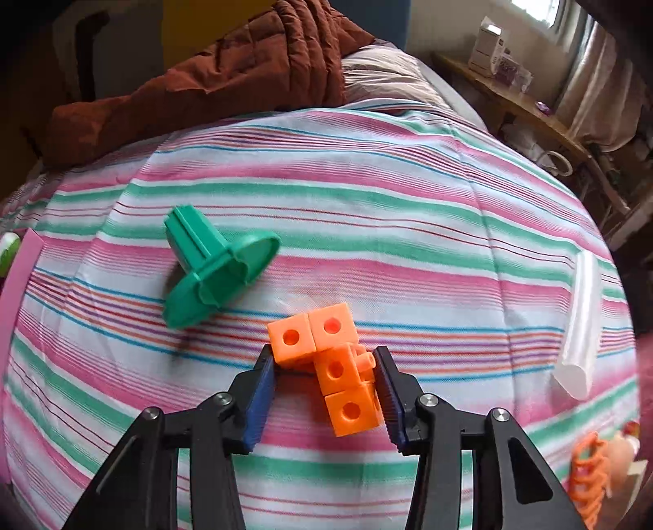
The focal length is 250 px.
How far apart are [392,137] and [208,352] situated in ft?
0.825

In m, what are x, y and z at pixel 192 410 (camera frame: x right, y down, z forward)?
(-0.047, 0.045, 0.073)

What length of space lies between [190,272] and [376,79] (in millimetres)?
368

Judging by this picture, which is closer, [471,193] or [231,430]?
[231,430]

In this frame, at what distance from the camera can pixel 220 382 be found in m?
0.119

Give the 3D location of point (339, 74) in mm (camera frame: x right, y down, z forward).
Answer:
(19, -274, 241)

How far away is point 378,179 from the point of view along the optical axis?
0.186 metres

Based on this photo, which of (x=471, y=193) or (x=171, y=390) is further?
(x=471, y=193)

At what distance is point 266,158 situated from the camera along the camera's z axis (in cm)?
19.2

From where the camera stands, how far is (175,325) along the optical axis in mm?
119

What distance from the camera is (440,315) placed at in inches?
5.59

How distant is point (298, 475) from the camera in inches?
3.90

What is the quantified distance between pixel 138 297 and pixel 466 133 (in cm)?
38.0

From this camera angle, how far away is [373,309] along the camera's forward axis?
0.466ft

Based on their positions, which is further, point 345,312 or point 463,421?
point 345,312

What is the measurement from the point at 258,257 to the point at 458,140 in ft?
0.867

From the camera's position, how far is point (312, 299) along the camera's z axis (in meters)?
0.142

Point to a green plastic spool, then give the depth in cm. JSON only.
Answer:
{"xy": [212, 269], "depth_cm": 11.0}

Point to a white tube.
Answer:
[580,326]
